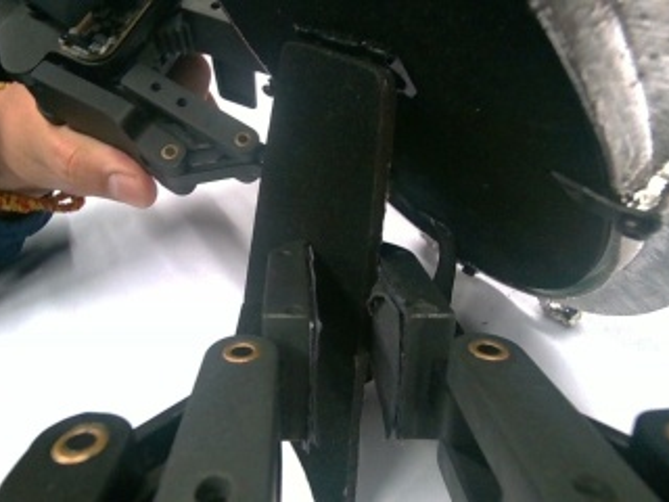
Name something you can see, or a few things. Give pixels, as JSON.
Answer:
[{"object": "disc", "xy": [504, 134]}]

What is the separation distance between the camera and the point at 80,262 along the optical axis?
0.267 meters

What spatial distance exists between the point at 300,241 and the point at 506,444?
0.197ft

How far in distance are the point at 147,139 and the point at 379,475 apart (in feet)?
0.426

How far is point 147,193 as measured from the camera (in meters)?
0.159

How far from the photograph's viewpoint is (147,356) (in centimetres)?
20.3

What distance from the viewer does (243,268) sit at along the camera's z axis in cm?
22.3

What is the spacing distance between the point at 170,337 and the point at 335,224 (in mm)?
143

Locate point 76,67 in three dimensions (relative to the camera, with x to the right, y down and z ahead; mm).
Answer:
(-81, -57, 136)

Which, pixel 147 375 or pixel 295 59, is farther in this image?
pixel 147 375

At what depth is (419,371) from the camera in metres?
0.076

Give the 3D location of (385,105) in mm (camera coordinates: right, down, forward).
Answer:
(9, -27, 87)

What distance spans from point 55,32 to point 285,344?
0.429 feet

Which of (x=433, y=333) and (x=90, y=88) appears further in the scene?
(x=90, y=88)

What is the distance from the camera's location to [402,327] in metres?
0.075

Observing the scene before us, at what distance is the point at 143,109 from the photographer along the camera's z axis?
0.463ft

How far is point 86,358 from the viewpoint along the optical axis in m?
0.212

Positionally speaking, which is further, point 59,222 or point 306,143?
point 59,222
